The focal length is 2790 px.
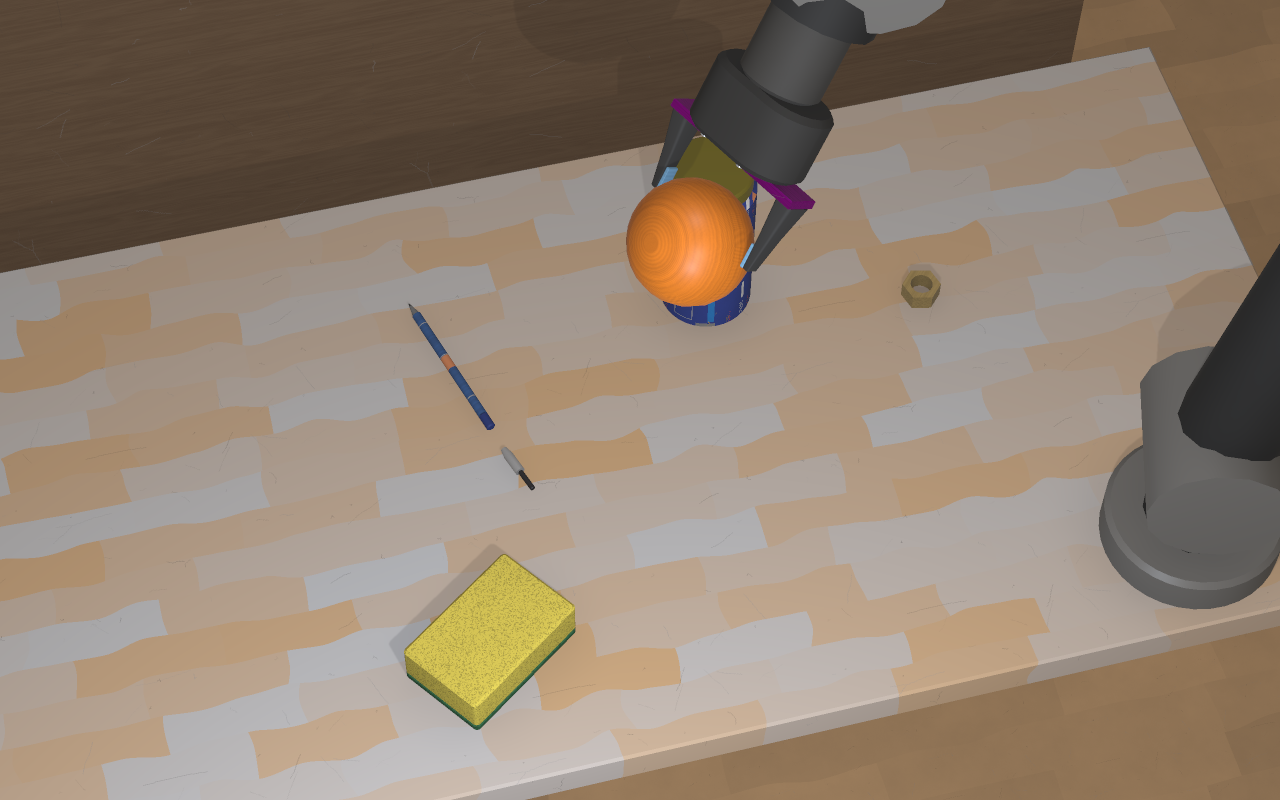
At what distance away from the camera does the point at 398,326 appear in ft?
6.953

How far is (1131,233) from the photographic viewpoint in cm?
217.4

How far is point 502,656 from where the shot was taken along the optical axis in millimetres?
1919

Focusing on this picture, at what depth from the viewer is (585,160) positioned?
221.1 centimetres

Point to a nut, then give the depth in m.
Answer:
(924, 281), 2.139 m

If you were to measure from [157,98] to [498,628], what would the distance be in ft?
1.932

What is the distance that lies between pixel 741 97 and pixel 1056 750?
3.737 ft

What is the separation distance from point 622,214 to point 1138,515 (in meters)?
0.474

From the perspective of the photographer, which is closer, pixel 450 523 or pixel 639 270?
pixel 639 270

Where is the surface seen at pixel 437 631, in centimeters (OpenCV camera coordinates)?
(-14.0, 16.0, 193.0)

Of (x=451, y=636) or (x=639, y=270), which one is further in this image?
(x=451, y=636)

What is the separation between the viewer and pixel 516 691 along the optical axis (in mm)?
1943

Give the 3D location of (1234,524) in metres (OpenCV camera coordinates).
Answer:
(0.406, 0.085, 1.907)

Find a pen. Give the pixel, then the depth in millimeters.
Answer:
[452,368], 2089 millimeters

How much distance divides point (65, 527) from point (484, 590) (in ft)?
1.040

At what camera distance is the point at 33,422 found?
2.068 m

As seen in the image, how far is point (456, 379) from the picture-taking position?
2085 mm

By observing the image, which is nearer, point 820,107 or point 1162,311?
point 820,107

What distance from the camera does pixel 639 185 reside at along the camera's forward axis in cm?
219.7
